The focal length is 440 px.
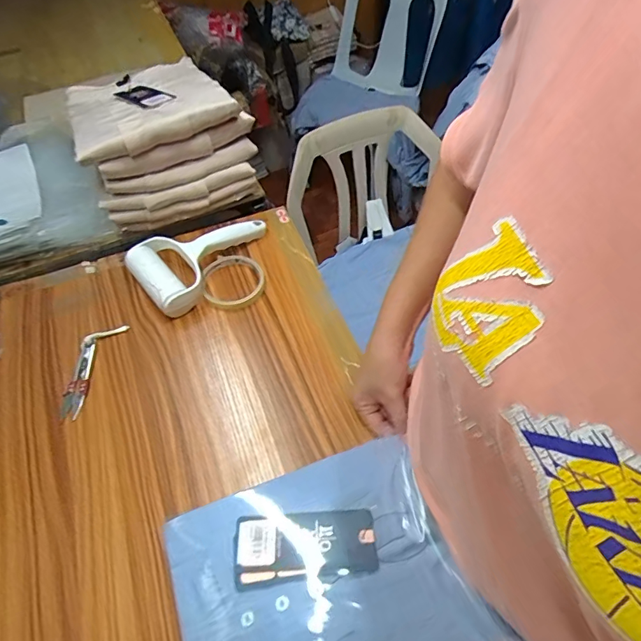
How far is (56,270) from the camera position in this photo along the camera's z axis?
0.629 m

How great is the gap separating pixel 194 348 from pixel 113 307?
0.131m

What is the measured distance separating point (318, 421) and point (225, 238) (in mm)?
286

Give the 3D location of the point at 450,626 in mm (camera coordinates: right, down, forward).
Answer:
(103, 243, 353)

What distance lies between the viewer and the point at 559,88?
0.601 ft

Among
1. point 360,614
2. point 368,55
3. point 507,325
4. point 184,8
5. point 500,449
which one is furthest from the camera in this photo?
point 368,55

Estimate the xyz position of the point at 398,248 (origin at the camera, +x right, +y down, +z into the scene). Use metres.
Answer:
(0.205, -0.188, 1.167)

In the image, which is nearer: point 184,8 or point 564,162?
point 564,162

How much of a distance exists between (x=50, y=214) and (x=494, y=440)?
25.81 inches

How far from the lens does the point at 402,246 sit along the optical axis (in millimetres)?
1172

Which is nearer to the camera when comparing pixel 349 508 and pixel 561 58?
pixel 561 58

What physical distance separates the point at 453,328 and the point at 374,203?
0.965 meters

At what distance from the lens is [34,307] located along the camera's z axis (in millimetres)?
586

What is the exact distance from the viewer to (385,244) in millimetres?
1175

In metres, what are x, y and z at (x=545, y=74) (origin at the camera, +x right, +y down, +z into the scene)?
(0.096, -0.105, 0.190)

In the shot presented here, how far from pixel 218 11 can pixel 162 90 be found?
1.442 m

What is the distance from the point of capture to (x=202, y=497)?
1.469ft

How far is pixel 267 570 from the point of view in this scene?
373 mm

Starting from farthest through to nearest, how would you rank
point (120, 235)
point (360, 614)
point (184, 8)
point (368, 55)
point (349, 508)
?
point (368, 55) → point (184, 8) → point (120, 235) → point (349, 508) → point (360, 614)

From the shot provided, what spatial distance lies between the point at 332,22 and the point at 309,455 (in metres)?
2.168

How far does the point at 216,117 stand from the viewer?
22.60 inches

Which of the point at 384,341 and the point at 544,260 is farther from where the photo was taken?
the point at 384,341

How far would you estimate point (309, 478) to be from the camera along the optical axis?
420mm
